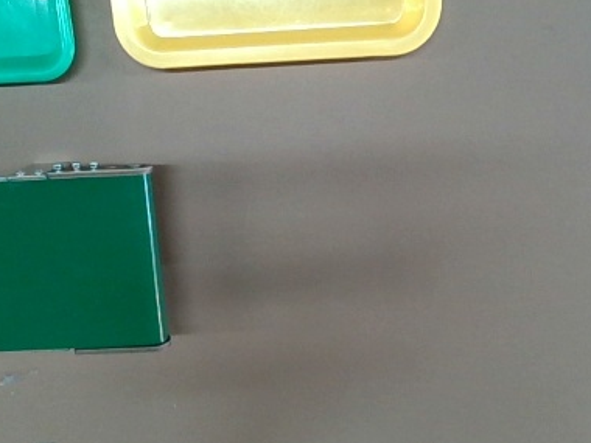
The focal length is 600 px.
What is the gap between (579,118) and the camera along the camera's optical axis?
549mm

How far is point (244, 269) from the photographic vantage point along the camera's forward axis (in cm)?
57.4

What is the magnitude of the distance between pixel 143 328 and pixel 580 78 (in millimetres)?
442

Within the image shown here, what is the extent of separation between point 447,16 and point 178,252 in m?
0.32

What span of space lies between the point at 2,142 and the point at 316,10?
11.84 inches

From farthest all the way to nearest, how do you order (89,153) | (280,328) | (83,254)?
1. (280,328)
2. (89,153)
3. (83,254)

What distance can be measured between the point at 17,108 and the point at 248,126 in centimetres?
20.4

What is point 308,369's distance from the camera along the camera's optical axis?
0.60 meters

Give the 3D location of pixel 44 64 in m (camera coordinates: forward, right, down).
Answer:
(0.502, -0.210, -0.131)

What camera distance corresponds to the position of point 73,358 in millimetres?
593

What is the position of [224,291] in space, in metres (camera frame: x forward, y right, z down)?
(0.579, -0.069, 0.068)

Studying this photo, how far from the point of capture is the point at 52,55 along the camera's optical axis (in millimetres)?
507

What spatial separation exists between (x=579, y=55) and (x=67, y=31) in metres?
0.44

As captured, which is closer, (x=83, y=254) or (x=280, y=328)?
(x=83, y=254)

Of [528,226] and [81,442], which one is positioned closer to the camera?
[528,226]

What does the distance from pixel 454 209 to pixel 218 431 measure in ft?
1.08

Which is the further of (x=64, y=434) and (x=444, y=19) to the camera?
(x=64, y=434)

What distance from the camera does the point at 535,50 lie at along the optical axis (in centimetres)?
53.2

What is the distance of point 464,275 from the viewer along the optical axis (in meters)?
0.58

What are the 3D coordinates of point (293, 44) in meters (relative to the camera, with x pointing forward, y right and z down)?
(0.502, -0.002, -0.146)

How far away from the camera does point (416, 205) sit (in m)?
0.56

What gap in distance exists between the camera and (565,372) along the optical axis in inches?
24.28

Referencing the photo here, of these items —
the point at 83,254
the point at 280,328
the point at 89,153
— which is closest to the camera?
the point at 83,254
